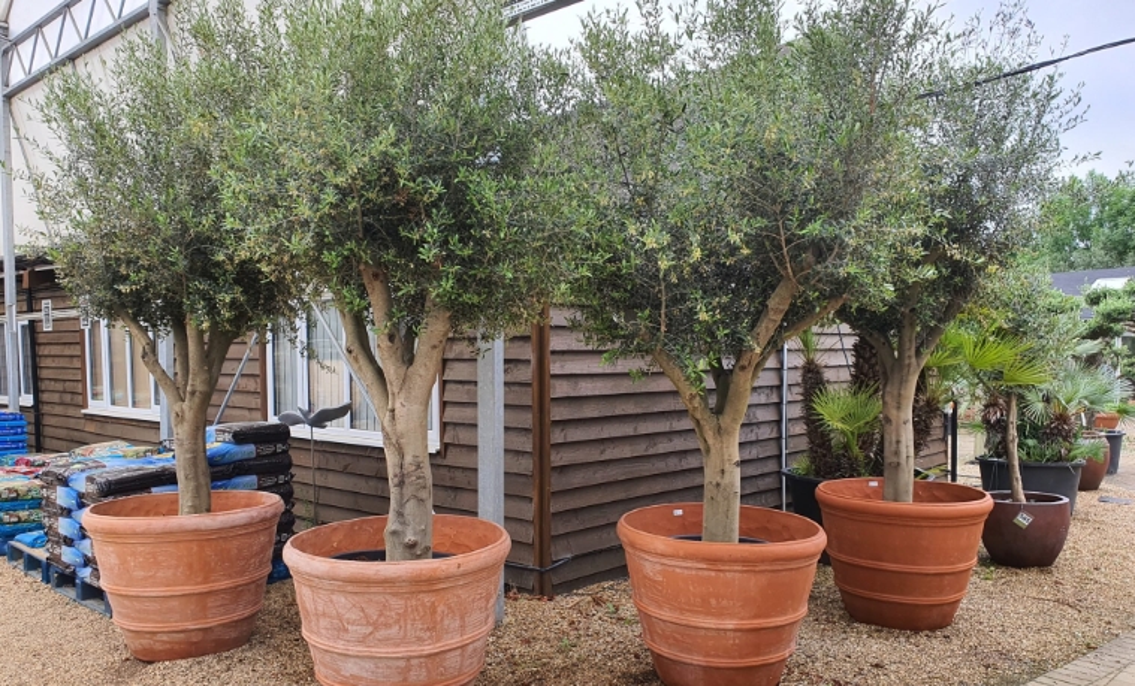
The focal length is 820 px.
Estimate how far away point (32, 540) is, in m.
5.398
